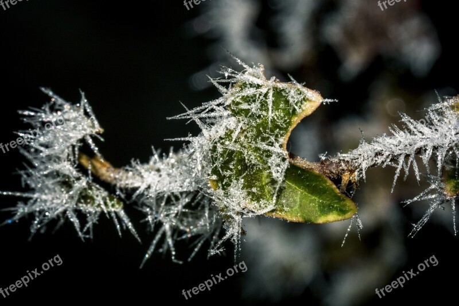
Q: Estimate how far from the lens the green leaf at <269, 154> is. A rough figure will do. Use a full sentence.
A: Along the camera's viewing axis, the green leaf at <269, 154> is 8 cm out.
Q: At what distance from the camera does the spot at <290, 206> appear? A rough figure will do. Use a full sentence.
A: The spot at <290, 206> lies at roughly 8 cm from the camera.
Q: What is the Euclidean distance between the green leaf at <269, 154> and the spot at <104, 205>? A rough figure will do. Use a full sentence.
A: distance from the green leaf at <269, 154> to the spot at <104, 205> is roughly 3 cm
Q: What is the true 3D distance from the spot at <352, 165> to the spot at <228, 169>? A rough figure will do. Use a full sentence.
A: The actual distance between the spot at <352, 165> and the spot at <228, 169> is close to 2 cm.
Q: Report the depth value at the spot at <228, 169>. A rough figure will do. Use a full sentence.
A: The distance between the lens and the spot at <228, 169> is 8 cm.
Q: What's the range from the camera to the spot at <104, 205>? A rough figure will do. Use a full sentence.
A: Looking through the camera, the spot at <104, 205> is about 9 cm away.
